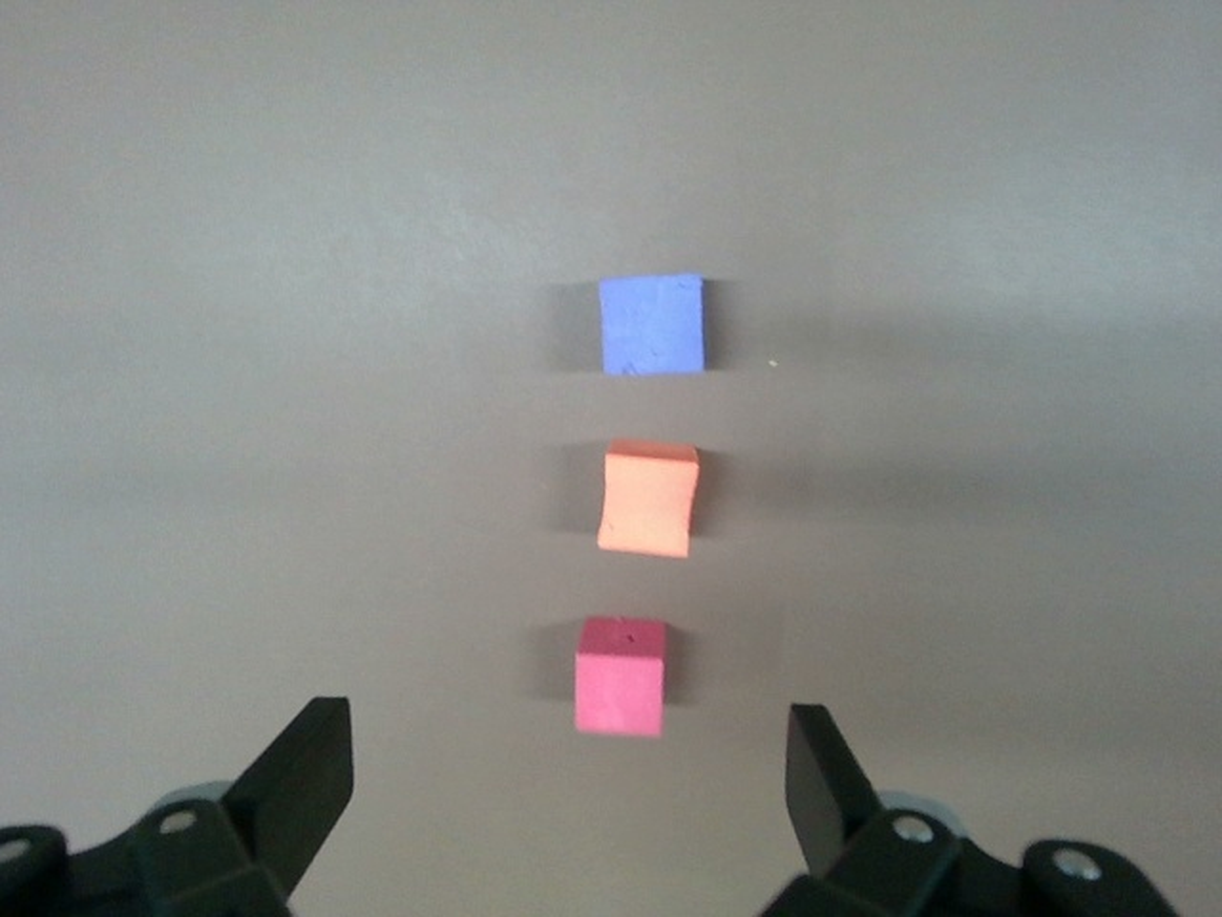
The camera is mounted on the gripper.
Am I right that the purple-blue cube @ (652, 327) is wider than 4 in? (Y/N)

N

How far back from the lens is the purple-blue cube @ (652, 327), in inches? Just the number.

17.7

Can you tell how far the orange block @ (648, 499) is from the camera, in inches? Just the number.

18.7

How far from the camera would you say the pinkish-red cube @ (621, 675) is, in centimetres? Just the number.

50.8

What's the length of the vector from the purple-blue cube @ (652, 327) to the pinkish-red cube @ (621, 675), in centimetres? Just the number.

23.5

